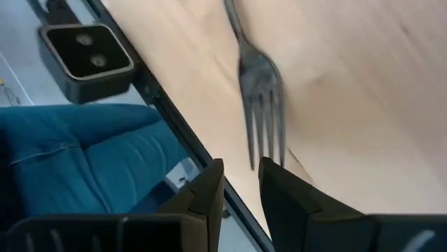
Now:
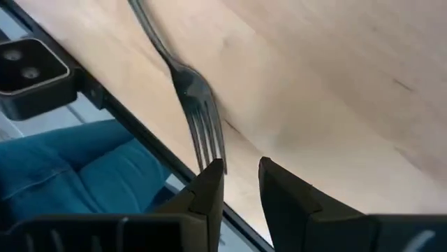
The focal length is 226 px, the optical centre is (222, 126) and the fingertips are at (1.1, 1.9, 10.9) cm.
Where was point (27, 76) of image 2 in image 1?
[95, 63]
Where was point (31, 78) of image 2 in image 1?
[98, 65]
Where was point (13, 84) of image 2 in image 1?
[81, 69]
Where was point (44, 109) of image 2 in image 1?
[100, 97]
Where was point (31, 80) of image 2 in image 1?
[98, 67]
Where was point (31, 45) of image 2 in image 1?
[101, 32]
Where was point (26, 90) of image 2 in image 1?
[94, 78]
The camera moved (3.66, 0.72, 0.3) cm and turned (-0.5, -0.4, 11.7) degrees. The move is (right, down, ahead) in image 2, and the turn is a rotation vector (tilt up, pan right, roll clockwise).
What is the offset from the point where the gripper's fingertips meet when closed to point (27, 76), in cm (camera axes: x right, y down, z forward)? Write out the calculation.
Match in image 1: (95, 63)
Lens distortion: small
With the camera's turn undone = (95, 63) rotated by (0.5, 0.4, -11.7) degrees = (87, 88)
Parallax in x = 87 - 27 = 60 px
Pixels from centre = 87 - 222 = -135 px
Depth = (focal length * move right - pixels from centre * move ahead) / parallax = (226 * 3.66 - (-135) * 0.3) / 60 = (827.16 - (-40.5)) / 60 = 867.66 / 60 = 14.5 cm
Right of the camera ≈ -12.7 cm
Down from the camera ≈ -3.2 cm
Offset = (right, down, depth) - fingertips = (-12.7, -3.2, 14.5) - (1.1, 1.9, 10.9) = (-13.8, -5.1, 3.6) cm
Between the fingers? no
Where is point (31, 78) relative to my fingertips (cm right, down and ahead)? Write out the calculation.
Match in image 1: (98, 65)
Lens distortion: small
With the camera's turn undone = (98, 65) rotated by (0.5, 0.4, -11.7) degrees = (90, 89)
Parallax in x = 90 - 31 = 59 px
Pixels from centre = 90 - 222 = -132 px
Depth = (focal length * move right - pixels from centre * move ahead) / parallax = (226 * 3.66 - (-132) * 0.3) / 59 = (827.16 - (-39.6)) / 59 = 866.76 / 59 = 14.7 cm
Right of the camera ≈ -12.6 cm
Down from the camera ≈ -3.2 cm
Offset = (right, down, depth) - fingertips = (-12.6, -3.2, 14.7) - (1.1, 1.9, 10.9) = (-13.7, -5.1, 3.8) cm
Between the fingers? no
